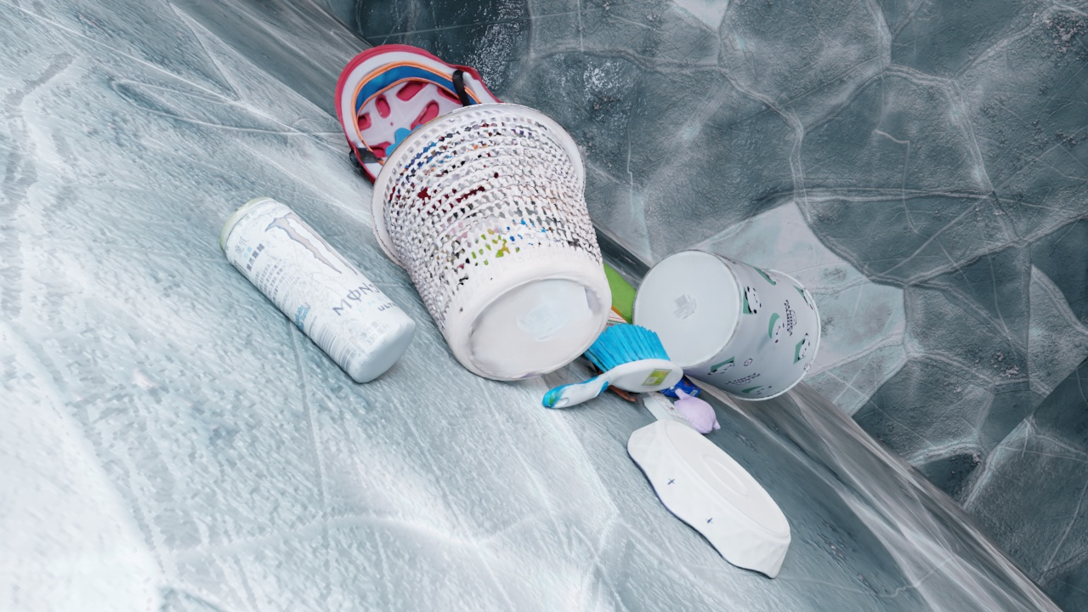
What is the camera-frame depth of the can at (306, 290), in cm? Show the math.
Opposite edges: (234, 212), (395, 362)
True size parallel to the image plane ~ 15.7 cm
Apparent size = sqrt((395 - 234)**2 + (362 - 212)**2) = 220 px
Focal length ~ 780 px
Depth = focal length * true size / apparent size = 780 * 15.7 / 220 = 55.7 cm
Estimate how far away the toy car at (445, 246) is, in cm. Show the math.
Opposite edges: (415, 259), (469, 259)
True size parallel to the image plane ~ 6.6 cm
Apparent size = 469 - 415 = 54 px
Depth = focal length * true size / apparent size = 780 * 6.6 / 54 = 95.3 cm
